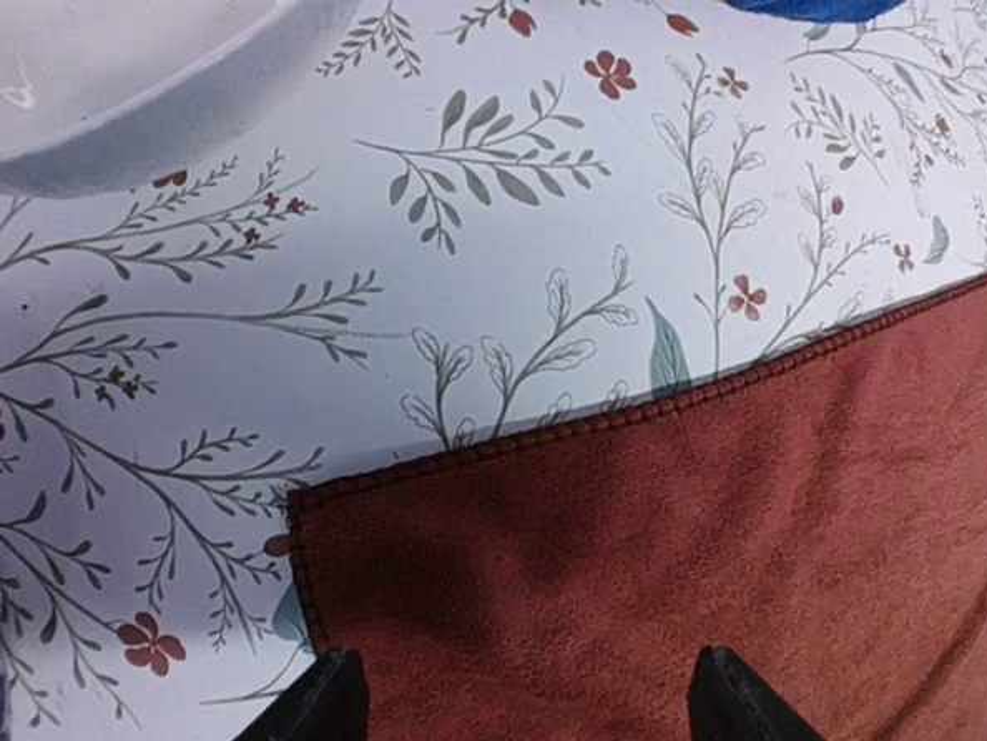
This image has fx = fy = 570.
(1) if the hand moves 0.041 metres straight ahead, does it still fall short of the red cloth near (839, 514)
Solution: yes
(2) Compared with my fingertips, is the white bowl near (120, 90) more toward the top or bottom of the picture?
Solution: top
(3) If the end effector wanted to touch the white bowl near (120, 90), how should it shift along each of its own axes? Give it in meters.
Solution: left by 0.108 metres, up by 0.112 metres, forward by 0.069 metres
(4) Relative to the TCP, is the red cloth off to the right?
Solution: yes
